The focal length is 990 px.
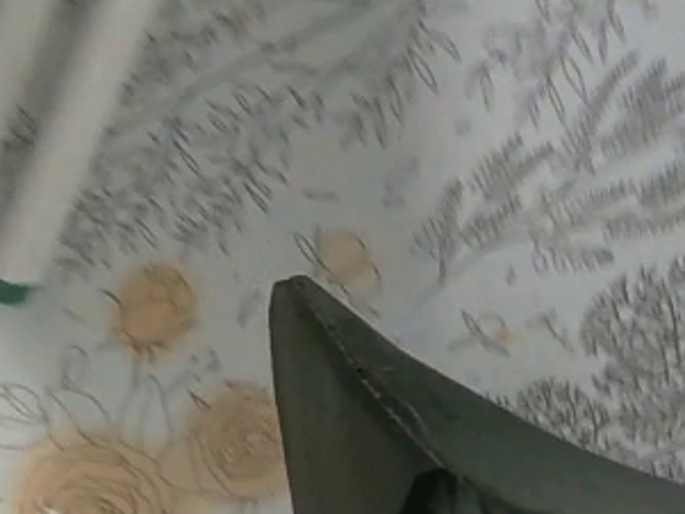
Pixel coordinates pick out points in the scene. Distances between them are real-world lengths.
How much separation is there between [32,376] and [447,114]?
0.114 meters

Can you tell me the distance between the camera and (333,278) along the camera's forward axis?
0.749 ft

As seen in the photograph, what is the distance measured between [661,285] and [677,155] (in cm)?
2.8

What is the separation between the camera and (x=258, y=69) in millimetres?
215

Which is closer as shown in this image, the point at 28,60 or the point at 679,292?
the point at 28,60

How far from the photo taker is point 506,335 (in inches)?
9.18

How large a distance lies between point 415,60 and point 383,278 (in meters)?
0.049

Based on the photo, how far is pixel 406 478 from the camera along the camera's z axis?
0.267ft

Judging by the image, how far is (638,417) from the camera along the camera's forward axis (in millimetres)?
239

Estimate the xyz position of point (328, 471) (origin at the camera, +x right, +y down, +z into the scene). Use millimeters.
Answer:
(-2, 24, 113)

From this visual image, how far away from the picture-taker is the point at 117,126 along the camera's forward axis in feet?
0.712

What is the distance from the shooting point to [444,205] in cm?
22.5

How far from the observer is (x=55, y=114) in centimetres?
21.4

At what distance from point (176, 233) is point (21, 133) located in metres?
0.043

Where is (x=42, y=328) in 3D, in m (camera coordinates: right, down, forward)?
(-0.071, 0.017, 0.228)

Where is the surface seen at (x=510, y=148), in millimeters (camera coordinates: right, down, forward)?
(35, -24, 223)

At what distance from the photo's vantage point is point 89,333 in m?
0.229

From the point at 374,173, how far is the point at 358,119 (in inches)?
0.50

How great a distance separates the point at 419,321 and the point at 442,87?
0.173ft
